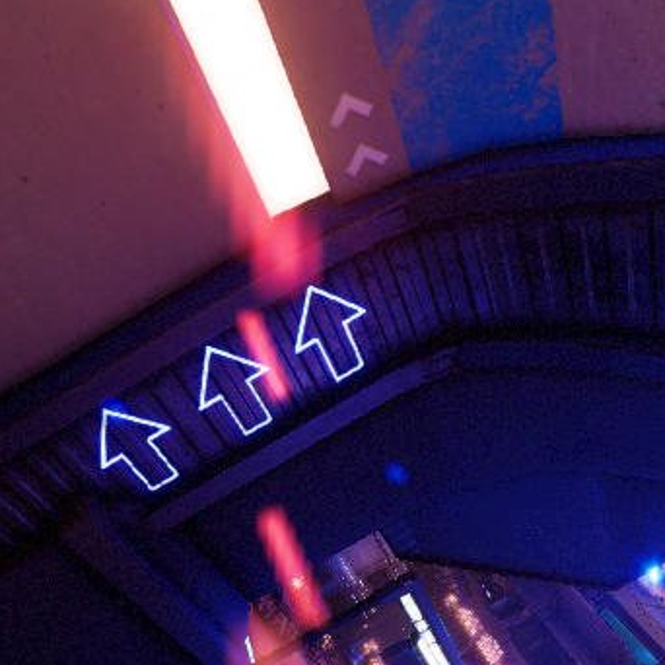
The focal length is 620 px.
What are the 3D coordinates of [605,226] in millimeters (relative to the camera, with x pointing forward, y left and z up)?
(6653, -2632, 952)

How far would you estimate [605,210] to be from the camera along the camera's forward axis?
6553 millimetres

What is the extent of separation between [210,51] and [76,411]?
160 inches

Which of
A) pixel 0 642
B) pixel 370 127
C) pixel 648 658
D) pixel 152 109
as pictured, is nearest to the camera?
pixel 152 109

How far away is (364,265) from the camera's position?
25.3 ft

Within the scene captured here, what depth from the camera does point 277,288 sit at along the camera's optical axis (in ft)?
23.4

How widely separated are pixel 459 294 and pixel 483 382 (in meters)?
1.46

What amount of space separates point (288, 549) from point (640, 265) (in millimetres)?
6071

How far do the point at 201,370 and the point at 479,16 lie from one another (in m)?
4.44

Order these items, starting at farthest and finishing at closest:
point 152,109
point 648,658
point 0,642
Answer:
point 648,658 → point 0,642 → point 152,109

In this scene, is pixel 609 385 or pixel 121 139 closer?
pixel 121 139

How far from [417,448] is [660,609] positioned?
2234cm

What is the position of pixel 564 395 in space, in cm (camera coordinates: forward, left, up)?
(868, -309, -92)

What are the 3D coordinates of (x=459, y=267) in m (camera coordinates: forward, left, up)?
(7.77, -1.46, 0.69)

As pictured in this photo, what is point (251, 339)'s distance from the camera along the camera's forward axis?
7544 millimetres

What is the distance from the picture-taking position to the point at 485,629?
2613cm

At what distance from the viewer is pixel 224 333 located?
7378mm

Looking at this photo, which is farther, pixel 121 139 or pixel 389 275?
pixel 389 275

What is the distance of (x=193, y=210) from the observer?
23.6ft

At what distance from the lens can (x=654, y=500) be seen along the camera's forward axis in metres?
11.8

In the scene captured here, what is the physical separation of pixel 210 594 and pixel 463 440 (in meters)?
4.49

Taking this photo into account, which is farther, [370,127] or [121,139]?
[370,127]

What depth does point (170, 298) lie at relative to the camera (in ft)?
24.3
